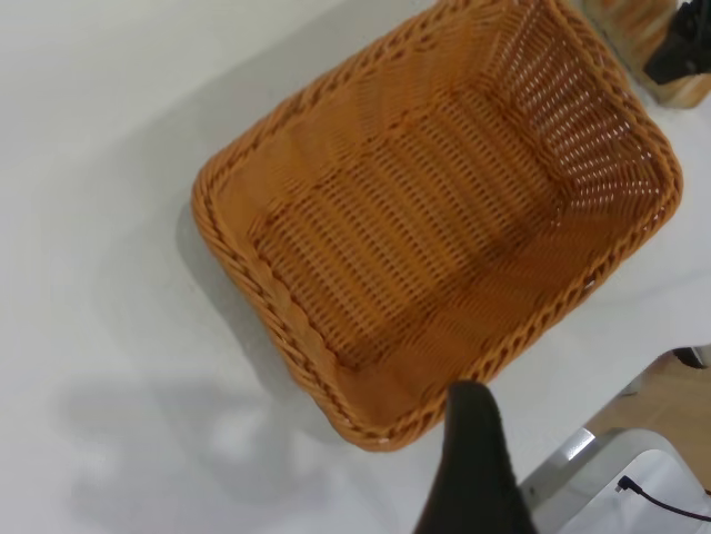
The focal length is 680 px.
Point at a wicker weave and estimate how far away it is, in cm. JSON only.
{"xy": [418, 214], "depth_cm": 49.9}
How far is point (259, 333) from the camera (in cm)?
47.0
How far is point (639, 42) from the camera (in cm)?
55.2
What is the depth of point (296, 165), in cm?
45.6
